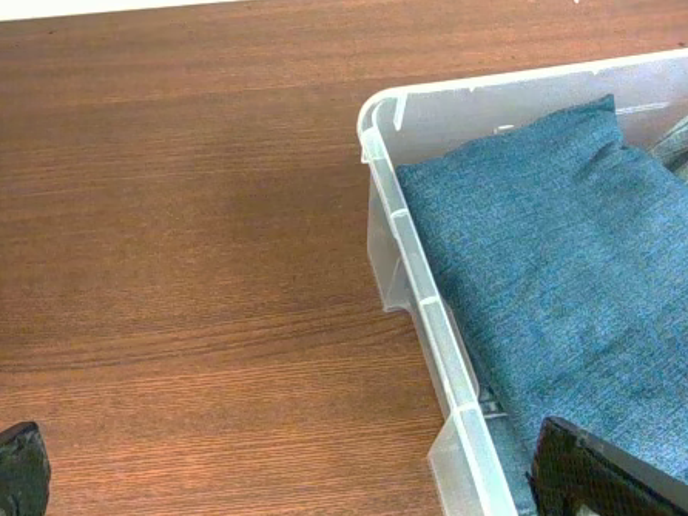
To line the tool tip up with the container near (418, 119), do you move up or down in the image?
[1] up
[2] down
[1]
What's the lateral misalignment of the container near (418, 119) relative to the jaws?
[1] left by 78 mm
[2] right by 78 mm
[2]
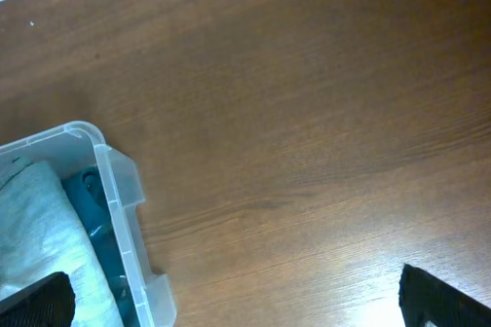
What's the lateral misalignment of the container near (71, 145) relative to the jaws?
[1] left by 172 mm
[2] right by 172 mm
[1]
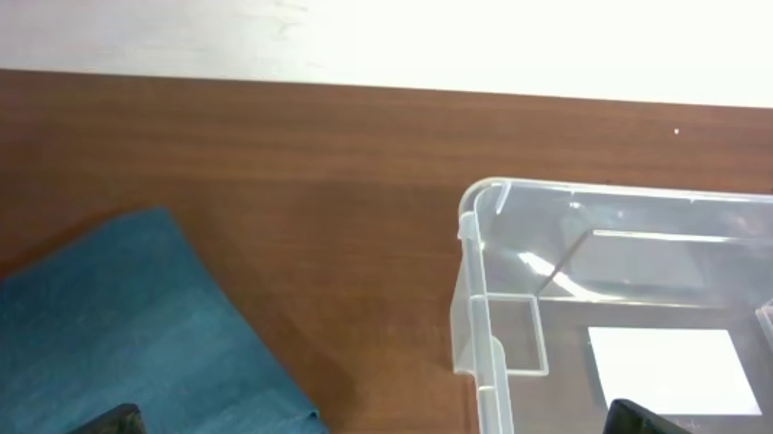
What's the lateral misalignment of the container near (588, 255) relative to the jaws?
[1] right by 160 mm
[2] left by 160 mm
[1]
